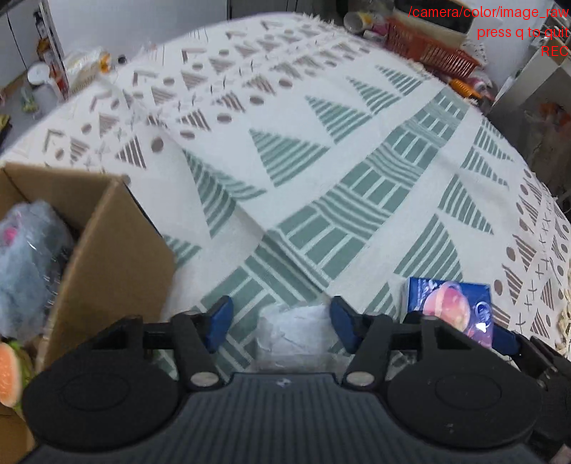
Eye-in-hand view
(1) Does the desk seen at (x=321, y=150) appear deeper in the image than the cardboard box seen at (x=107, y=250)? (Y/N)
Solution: Y.
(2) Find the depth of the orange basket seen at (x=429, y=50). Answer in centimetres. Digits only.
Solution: 32.7
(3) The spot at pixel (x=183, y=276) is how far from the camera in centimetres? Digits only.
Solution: 17.9
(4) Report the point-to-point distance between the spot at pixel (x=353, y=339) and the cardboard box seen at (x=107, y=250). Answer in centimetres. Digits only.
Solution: 11.1
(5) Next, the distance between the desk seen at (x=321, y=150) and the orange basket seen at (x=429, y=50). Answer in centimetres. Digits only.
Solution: 34.2
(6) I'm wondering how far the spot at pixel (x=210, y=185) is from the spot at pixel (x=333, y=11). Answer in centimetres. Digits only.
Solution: 61.5
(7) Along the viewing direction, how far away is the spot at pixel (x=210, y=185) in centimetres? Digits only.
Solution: 19.5
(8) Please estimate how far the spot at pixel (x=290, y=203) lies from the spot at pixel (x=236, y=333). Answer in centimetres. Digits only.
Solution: 10.3
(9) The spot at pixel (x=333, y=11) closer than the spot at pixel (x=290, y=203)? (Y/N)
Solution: N.
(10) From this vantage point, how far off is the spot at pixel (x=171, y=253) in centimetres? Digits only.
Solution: 15.4
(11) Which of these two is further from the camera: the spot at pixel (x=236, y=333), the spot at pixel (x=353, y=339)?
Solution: spot at pixel (x=236, y=333)
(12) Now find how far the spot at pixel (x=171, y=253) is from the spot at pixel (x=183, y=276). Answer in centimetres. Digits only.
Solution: 3.0
